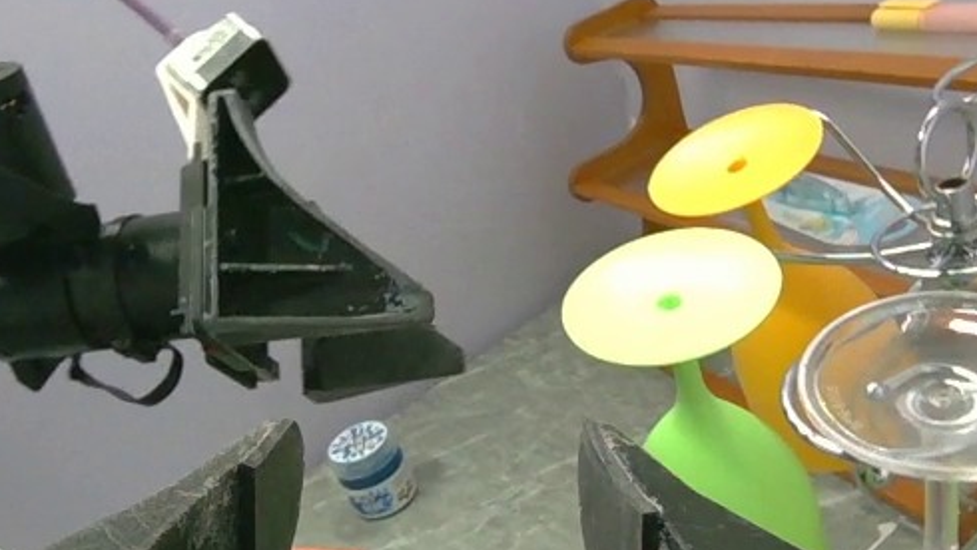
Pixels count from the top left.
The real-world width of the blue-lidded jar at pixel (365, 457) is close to 63 mm.
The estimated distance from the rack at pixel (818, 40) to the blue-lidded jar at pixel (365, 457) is 501 mm.
